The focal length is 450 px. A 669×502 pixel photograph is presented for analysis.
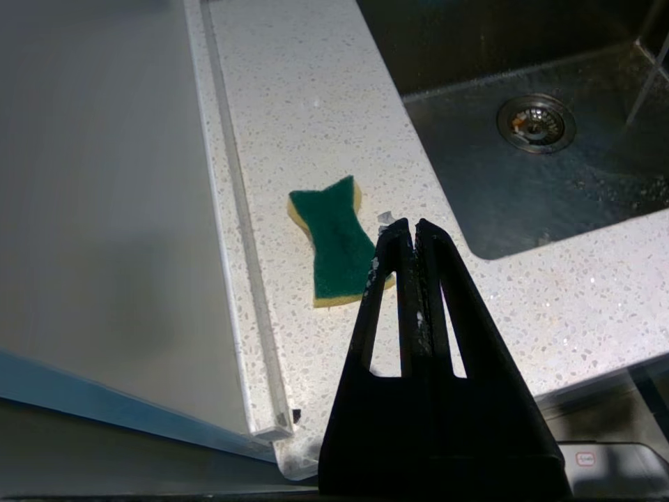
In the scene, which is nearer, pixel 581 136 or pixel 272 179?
pixel 272 179

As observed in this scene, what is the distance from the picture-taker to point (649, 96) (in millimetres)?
688

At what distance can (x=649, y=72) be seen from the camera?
71.3 cm

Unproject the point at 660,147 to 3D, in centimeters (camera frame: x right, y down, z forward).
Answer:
(49.1, -15.6, 64.0)

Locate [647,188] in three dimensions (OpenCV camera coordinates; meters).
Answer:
(0.447, -0.090, 0.609)

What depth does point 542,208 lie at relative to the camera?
61.3 cm

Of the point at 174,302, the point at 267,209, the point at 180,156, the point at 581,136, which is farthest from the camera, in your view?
the point at 581,136

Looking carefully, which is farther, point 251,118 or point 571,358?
point 251,118

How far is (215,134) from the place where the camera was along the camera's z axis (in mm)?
399

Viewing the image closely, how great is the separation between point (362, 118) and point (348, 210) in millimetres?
114

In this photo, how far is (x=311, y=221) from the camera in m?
0.39

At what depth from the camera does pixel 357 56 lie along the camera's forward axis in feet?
1.62

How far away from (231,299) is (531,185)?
0.48 meters

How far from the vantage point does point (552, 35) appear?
69.9 centimetres

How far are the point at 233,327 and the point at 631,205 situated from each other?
0.57 m

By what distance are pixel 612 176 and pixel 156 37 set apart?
604 mm

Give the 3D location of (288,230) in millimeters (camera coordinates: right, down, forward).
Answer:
(-39, -18, 395)

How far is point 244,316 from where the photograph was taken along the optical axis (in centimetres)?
32.6

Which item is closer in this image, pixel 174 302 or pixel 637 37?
pixel 174 302

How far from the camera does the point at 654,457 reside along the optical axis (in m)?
0.81

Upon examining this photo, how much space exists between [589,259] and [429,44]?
46.0 centimetres

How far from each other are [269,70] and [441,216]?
25.2cm

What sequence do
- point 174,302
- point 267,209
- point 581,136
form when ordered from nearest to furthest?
point 174,302, point 267,209, point 581,136
